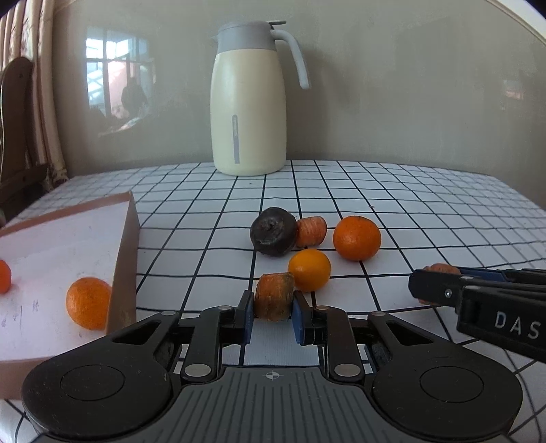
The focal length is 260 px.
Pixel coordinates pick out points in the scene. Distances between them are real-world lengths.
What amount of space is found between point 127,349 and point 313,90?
0.537m

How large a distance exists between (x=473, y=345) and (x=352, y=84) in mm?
513

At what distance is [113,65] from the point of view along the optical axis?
0.415 meters

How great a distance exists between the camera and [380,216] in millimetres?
293

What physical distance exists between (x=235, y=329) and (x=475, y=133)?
73.1 cm

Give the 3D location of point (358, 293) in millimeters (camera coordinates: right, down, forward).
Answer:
(65, 44, 184)

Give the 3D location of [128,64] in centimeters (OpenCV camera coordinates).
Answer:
(-33.6, -39.9, 41.9)

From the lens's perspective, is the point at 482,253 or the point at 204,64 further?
the point at 204,64

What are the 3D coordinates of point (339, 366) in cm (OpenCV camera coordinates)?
(1.8, 3.6, 6.2)

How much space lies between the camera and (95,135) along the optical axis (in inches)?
19.76

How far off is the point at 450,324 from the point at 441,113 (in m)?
0.548

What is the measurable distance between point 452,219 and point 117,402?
1.236 ft

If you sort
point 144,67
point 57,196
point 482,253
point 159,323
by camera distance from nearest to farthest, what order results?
point 159,323, point 482,253, point 57,196, point 144,67

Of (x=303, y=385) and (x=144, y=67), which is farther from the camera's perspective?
(x=144, y=67)

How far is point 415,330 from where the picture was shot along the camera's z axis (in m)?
0.077

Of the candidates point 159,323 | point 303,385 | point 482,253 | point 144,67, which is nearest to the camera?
point 303,385

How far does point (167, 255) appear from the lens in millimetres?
230

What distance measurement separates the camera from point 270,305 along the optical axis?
0.135 meters

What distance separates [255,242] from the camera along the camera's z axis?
0.725ft

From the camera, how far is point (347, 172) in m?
0.441

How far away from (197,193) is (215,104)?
154 mm

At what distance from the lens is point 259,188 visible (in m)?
0.372

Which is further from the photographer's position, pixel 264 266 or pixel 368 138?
pixel 368 138
